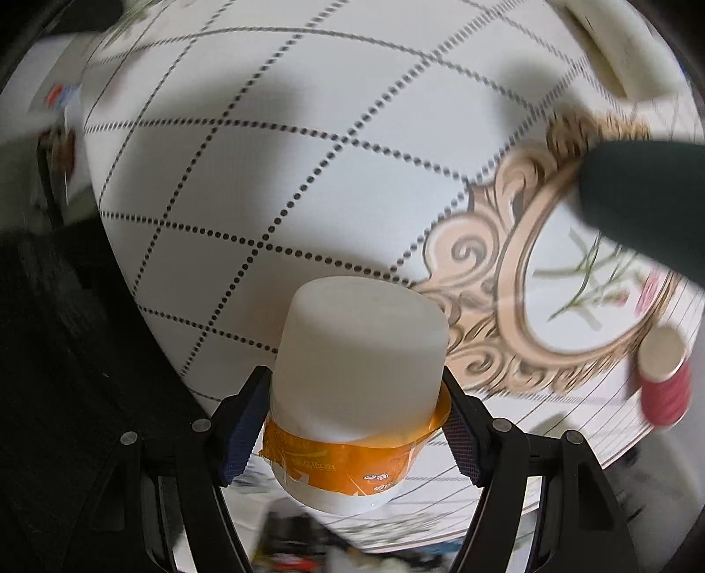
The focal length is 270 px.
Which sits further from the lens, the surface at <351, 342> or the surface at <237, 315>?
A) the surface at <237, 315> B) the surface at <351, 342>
A
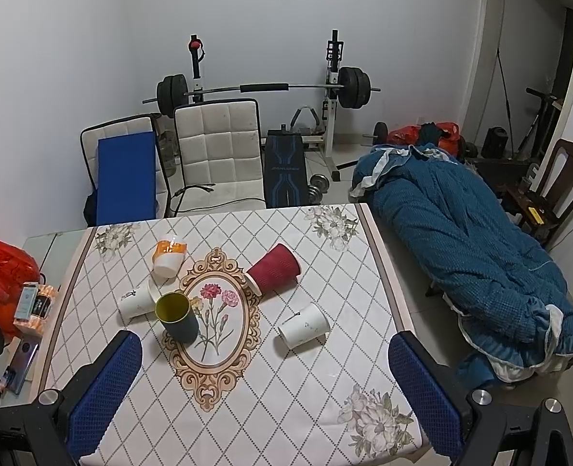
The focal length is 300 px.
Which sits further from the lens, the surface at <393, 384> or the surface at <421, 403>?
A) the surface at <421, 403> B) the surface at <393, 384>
B
